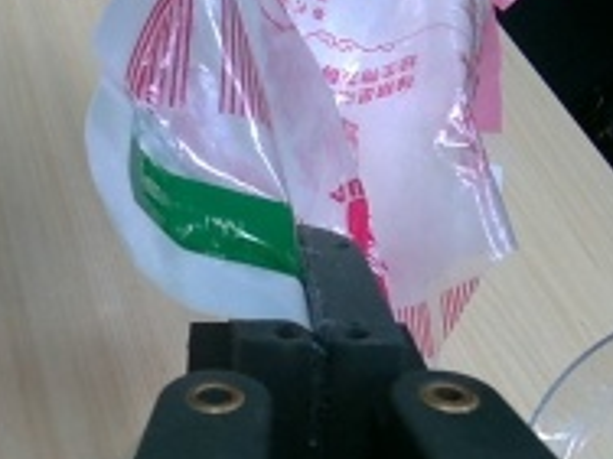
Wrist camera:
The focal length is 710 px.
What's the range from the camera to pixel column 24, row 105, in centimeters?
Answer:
Seen from the camera, pixel column 24, row 105 lies at a depth of 31.9 cm.
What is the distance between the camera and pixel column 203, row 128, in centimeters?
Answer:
Pixel column 203, row 128 is at a depth of 11.1 cm.
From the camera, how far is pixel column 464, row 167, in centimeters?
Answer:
Relative to the camera, pixel column 464, row 167 sits at a depth of 15.5 cm.
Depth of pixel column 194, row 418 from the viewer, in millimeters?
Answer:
The range from the camera to pixel column 194, row 418 is 70 mm.
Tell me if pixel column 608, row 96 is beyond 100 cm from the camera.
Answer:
Yes
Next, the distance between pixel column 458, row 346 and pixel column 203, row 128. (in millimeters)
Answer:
The distance of pixel column 458, row 346 from pixel column 203, row 128 is about 287 mm.
